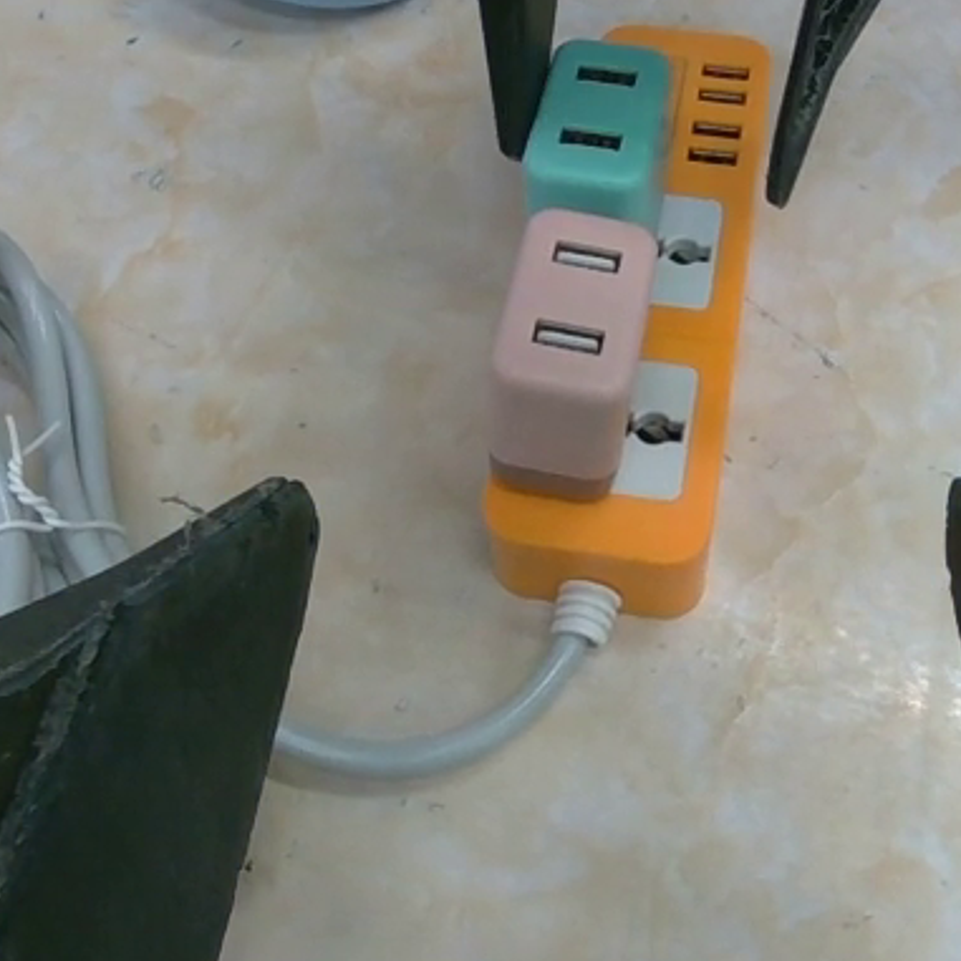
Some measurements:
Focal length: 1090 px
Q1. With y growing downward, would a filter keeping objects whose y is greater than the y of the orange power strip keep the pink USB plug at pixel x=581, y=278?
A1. no

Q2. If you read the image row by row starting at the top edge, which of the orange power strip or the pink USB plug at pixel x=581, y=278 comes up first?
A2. the pink USB plug

